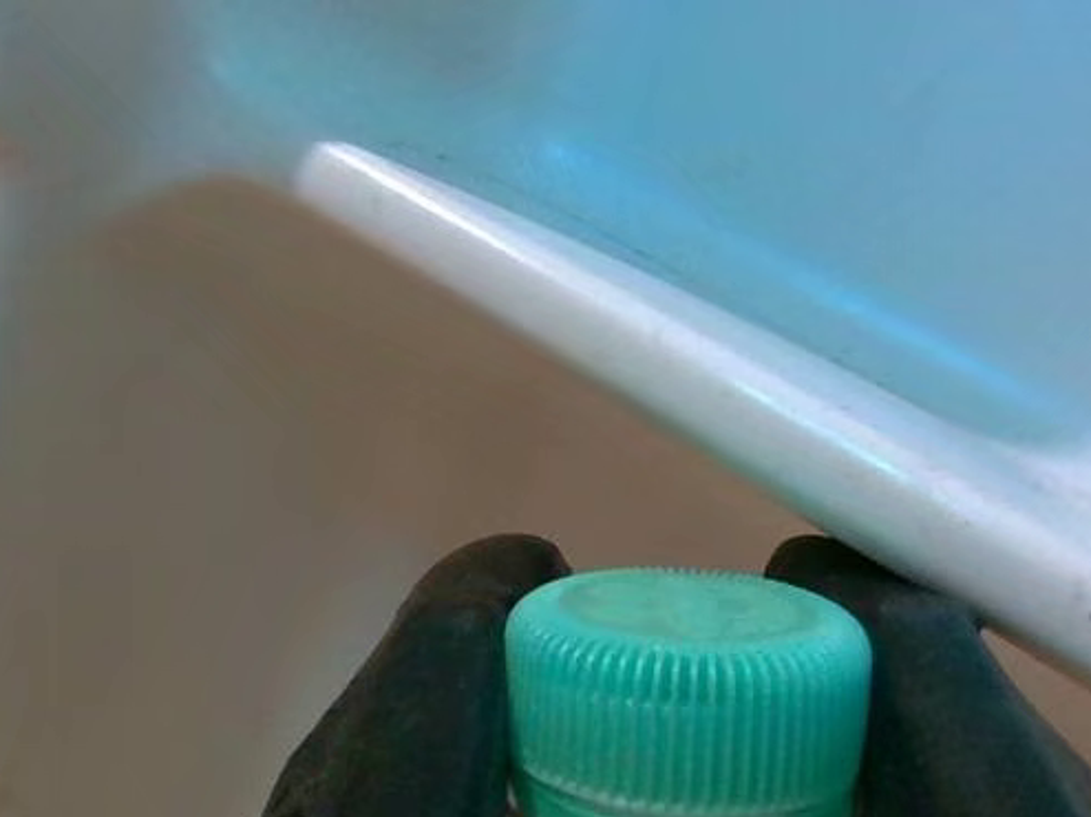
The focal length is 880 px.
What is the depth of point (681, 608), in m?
0.070
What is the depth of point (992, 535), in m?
0.069
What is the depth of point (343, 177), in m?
0.070
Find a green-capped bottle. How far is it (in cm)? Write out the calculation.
Position in the image: (685, 712)
Opposite edges: (509, 725), (866, 725)
Apparent size = 866 − 509 = 357 px
Actual size ≈ 2.7 cm
Depth = focal length × actual size ÷ apparent size = 880 × 2.7 ÷ 357 = 6.7 cm
